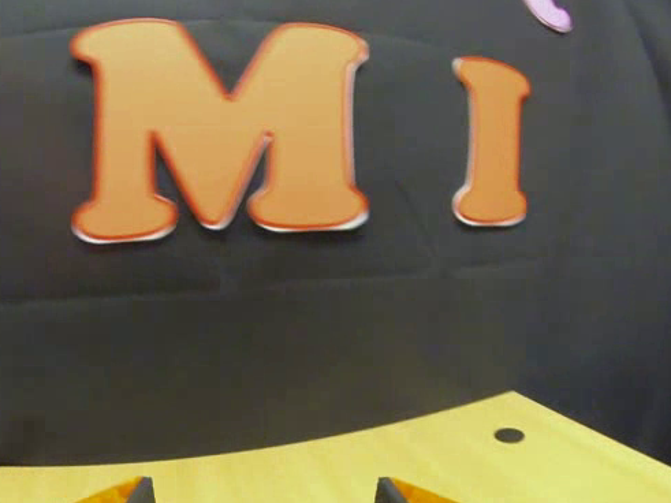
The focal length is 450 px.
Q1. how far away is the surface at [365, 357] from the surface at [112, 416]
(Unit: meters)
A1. approximately 0.385 m

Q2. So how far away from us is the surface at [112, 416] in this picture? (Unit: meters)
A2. approximately 0.521 m

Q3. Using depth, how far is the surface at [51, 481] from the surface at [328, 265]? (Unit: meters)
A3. approximately 0.541 m

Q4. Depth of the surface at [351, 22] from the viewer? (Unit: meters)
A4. approximately 0.482 m

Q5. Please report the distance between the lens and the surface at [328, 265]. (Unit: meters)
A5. approximately 0.565 m

